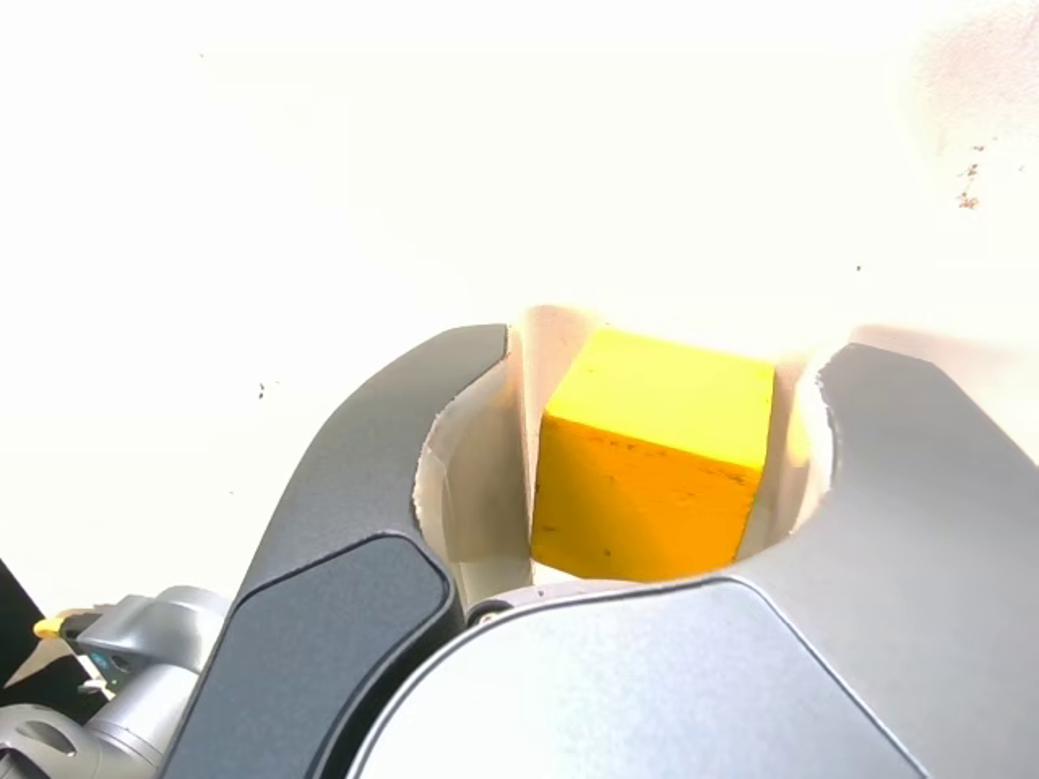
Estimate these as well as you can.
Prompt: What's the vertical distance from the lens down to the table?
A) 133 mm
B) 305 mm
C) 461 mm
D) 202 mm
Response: A)

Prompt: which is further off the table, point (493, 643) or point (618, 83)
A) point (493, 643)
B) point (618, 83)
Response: A)

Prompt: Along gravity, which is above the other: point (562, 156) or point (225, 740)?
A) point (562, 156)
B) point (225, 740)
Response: B)

